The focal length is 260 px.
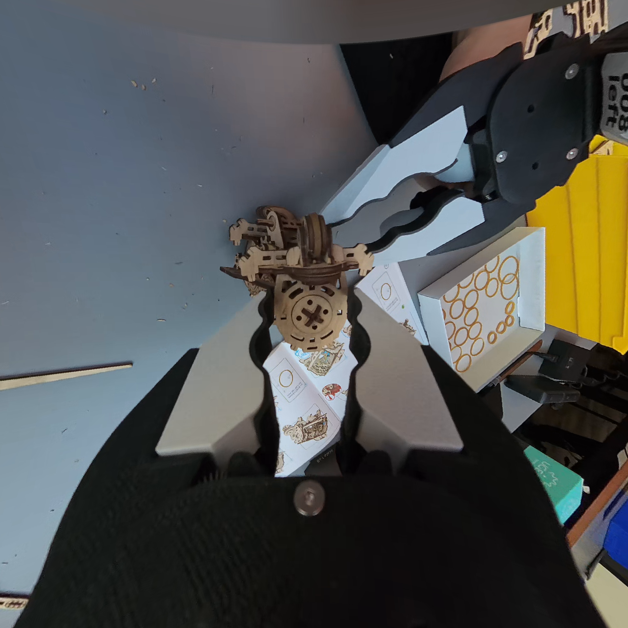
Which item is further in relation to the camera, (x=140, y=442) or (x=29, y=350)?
(x=29, y=350)

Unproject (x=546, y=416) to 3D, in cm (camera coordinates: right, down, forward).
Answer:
(200.5, 88.3, 227.6)

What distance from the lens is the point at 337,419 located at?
0.317 meters

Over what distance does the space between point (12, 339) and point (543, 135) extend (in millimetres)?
349

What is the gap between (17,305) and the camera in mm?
172

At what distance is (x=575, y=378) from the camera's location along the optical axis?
512mm

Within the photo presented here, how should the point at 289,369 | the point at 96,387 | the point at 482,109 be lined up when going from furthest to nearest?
the point at 289,369 → the point at 96,387 → the point at 482,109

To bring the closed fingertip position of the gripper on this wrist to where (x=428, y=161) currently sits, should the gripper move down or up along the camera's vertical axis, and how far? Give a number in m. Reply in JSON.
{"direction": "up", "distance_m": 0.074}

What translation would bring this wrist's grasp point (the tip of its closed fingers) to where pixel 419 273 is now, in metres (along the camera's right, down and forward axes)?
(0.126, -0.034, 0.158)

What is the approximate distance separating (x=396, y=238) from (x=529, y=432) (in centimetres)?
278.3

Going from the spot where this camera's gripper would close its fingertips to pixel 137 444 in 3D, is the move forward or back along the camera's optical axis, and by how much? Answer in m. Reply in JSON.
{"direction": "back", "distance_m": 0.090}

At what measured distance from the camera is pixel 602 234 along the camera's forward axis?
0.976 ft

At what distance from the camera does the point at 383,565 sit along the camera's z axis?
42mm

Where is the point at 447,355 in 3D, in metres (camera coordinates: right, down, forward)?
(0.167, 0.052, 0.329)

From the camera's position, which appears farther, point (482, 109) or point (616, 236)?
point (616, 236)

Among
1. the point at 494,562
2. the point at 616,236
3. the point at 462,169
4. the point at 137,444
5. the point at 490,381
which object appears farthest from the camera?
the point at 490,381

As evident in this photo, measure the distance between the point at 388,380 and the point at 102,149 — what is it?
8.69 inches

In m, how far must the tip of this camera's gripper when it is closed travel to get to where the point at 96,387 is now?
0.188

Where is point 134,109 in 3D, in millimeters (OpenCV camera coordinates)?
(-116, -132, 170)

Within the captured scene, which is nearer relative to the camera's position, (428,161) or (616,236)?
(428,161)

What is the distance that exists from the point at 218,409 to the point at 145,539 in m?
0.029

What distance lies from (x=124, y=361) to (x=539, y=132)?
0.312m

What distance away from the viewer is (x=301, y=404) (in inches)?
11.05

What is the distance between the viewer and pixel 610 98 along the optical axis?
0.128 meters

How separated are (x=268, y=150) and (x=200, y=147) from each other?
0.051 metres

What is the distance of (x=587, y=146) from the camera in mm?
151

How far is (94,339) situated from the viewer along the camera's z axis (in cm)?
19.5
